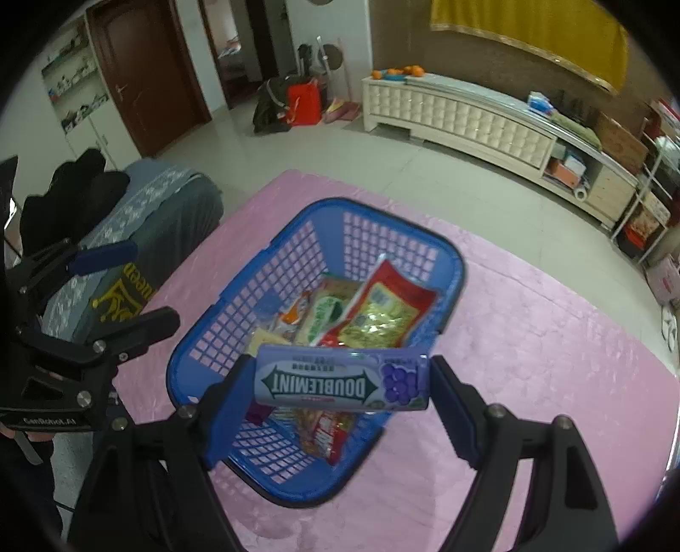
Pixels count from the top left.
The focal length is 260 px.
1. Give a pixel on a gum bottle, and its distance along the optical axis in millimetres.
(340,379), 108 millimetres
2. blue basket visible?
yes
